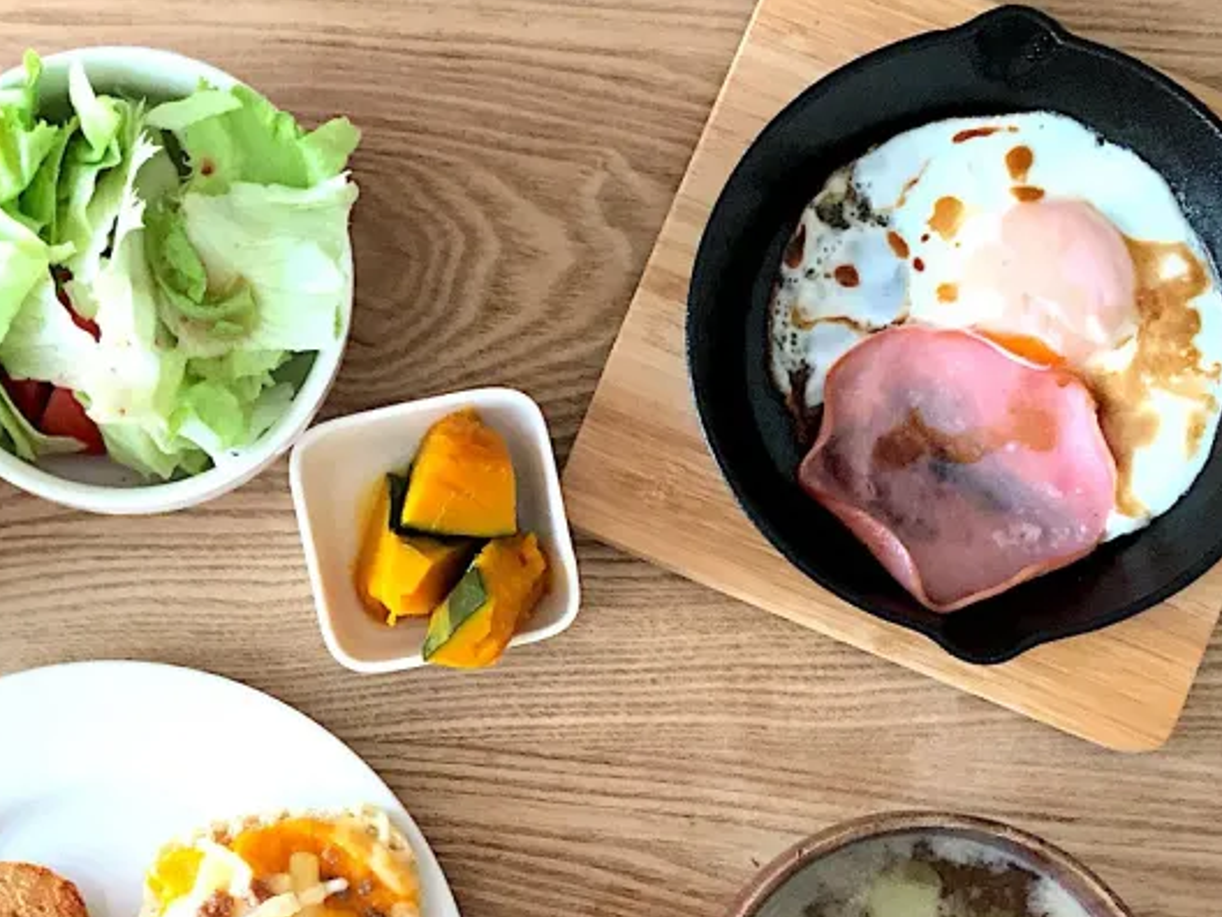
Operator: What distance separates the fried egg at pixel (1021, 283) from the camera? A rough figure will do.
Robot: 62 centimeters
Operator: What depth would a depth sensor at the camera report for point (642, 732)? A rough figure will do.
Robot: 65 centimeters
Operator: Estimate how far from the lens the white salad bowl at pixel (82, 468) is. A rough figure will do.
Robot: 63 centimeters
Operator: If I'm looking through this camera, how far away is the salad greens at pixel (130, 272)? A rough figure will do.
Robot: 59 centimeters
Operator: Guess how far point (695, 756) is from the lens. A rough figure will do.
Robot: 65 centimeters
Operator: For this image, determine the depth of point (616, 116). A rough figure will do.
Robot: 65 centimeters
